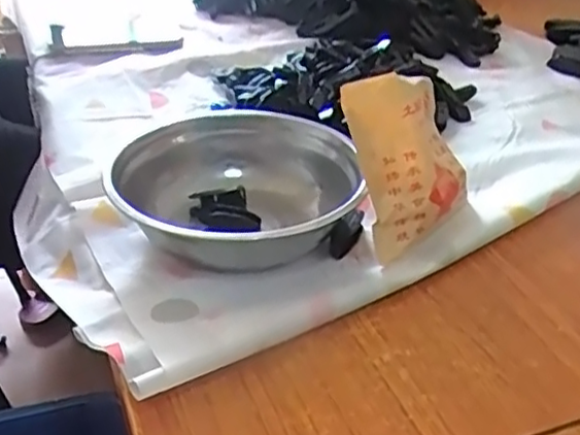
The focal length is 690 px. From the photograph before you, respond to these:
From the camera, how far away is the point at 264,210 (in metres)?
0.58

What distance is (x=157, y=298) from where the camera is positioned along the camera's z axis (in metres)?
0.48

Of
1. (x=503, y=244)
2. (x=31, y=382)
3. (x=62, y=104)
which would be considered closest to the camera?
(x=503, y=244)

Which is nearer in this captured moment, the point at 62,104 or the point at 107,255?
the point at 107,255

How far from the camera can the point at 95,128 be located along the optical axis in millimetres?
700

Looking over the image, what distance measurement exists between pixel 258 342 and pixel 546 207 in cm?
31.4

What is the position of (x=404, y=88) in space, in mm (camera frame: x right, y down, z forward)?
(86, -98, 522)

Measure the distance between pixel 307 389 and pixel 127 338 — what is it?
0.12 meters

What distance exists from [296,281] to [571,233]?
250 millimetres

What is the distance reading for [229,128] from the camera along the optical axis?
2.056 feet

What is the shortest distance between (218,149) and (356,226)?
0.483 ft

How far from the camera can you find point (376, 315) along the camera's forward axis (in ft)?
1.63

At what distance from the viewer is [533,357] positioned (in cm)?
47.4

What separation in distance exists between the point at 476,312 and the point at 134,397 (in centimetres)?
24.8

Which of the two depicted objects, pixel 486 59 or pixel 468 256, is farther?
pixel 486 59

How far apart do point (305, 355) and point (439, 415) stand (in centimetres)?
9.3

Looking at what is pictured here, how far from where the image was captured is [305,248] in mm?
513

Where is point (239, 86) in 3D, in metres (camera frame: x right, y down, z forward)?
(-0.056, -0.144, 0.756)

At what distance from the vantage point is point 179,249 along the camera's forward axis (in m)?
0.49

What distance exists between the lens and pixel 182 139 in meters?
0.61

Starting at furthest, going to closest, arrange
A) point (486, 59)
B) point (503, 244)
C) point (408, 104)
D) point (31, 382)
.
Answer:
point (31, 382)
point (486, 59)
point (503, 244)
point (408, 104)

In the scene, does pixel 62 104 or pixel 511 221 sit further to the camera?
pixel 62 104

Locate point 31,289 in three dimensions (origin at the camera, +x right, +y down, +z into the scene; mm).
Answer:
(-478, 132, 1266)
